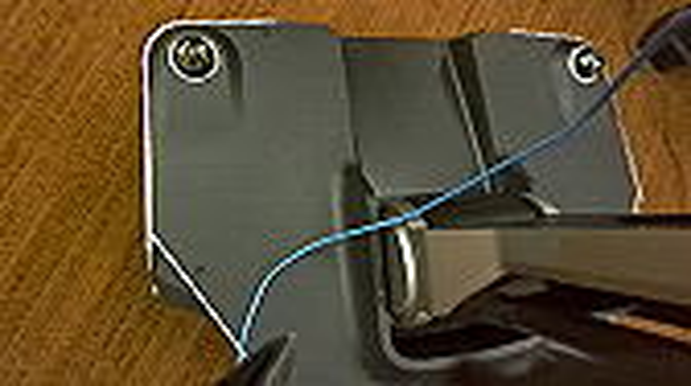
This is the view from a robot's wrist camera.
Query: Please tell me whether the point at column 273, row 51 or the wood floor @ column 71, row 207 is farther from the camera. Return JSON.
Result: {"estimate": "wood floor @ column 71, row 207"}
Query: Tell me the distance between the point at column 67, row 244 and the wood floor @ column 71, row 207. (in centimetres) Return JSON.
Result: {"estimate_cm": 6.2}
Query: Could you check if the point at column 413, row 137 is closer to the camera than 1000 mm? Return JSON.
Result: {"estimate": true}
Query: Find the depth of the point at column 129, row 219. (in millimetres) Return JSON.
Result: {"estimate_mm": 649}
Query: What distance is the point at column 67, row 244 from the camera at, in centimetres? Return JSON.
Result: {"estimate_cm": 62.4}
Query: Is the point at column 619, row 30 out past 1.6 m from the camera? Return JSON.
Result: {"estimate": false}
